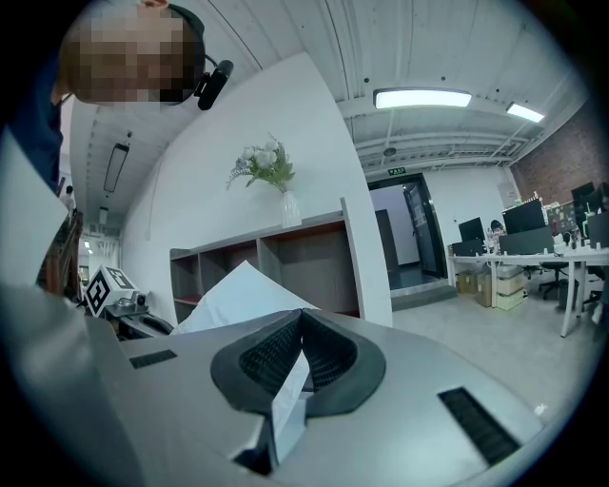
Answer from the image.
> For this image, determine the depth of the spot at (303, 187).
20.3 inches
> How far is the spot at (239, 152) from where the picture was taken?
26.2 inches
> What is the depth value of the spot at (297, 166)?
21.0 inches
> Along the viewing direction, how far away is the spot at (428, 311)?
72.0 inches
> What is the distance between the camera and the spot at (272, 169)?
16.1 inches
